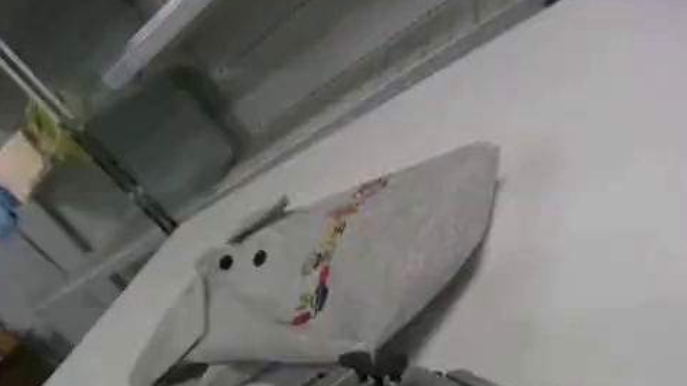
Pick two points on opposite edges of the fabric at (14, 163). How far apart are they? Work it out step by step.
True size ≈ 14.7 cm
Opposite edges: (0, 148), (36, 185)
Apparent size = sqrt((36 - 0)^2 + (185 - 148)^2) = 52 px
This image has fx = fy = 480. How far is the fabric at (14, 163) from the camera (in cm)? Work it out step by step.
Depth = focal length * true size / apparent size = 480 * 14.7 / 52 = 135.7 cm
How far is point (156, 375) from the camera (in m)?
0.359
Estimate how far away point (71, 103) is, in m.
1.064
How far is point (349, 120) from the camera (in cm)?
103.5
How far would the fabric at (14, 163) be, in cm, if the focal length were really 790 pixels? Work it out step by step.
Depth = focal length * true size / apparent size = 790 * 14.7 / 52 = 223.3 cm
